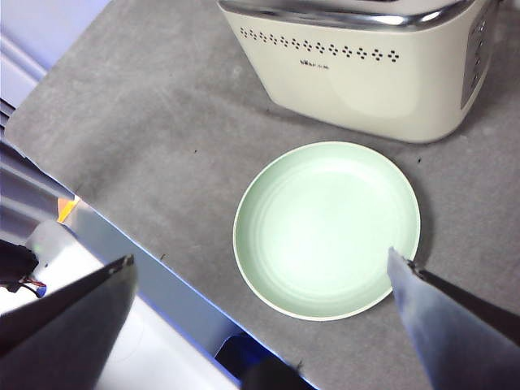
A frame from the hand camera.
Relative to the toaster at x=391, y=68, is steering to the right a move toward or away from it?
toward
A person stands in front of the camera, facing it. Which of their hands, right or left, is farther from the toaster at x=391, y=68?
right
